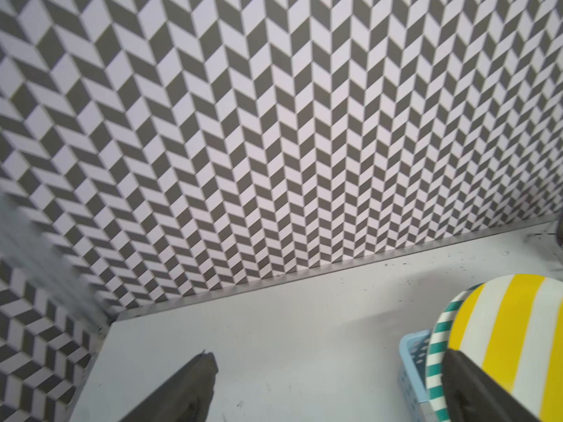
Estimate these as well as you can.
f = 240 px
Q1. Which has more distance from the camera: the surface at <152, 109> or the surface at <29, 225>?
A1. The surface at <29, 225>

Q2. So how far is the surface at <152, 109> from the surface at <490, 258>?
A2. Roughly 63.2 cm

Q3. The surface at <477, 160> is how far from the camera?
A3. Roughly 40.6 cm

